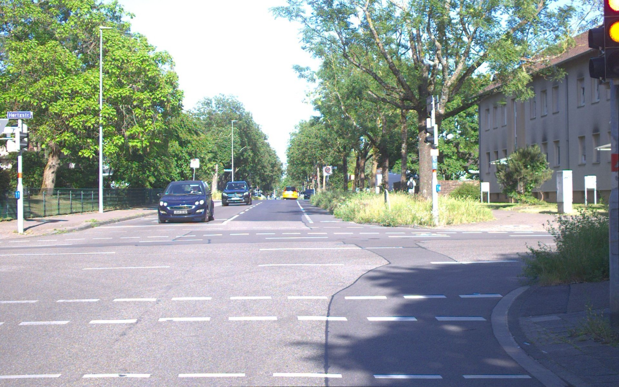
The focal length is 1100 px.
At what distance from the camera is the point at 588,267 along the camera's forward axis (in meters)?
14.0

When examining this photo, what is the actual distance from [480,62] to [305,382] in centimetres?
3471

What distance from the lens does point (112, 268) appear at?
1871 centimetres

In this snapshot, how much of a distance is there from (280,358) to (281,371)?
2.27ft

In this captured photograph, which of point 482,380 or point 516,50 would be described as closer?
point 482,380

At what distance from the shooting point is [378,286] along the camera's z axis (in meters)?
14.8

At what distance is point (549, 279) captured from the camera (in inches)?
556

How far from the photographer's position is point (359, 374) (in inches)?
331

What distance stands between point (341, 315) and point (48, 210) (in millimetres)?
30183

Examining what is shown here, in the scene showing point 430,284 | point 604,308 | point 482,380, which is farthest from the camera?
point 430,284

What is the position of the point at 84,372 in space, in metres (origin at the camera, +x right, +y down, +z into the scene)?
(-1.71, 1.40, 8.48)

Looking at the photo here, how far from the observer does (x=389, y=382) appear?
8.15 meters

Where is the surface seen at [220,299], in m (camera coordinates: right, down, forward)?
(-1.06, 1.32, 13.46)

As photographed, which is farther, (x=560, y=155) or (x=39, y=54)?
(x=560, y=155)

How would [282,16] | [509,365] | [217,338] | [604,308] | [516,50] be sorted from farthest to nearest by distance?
[282,16] > [516,50] > [604,308] > [217,338] > [509,365]

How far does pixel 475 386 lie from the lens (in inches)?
315

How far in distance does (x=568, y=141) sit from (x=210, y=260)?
133ft

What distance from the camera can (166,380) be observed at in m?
8.10

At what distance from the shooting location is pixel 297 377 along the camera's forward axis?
8.24 metres

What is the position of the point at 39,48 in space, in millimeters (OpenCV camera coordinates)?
(-12643, -6636, 52194)

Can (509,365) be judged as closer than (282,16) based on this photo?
Yes

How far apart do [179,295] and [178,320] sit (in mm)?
2430

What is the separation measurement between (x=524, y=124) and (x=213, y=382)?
58.0 m
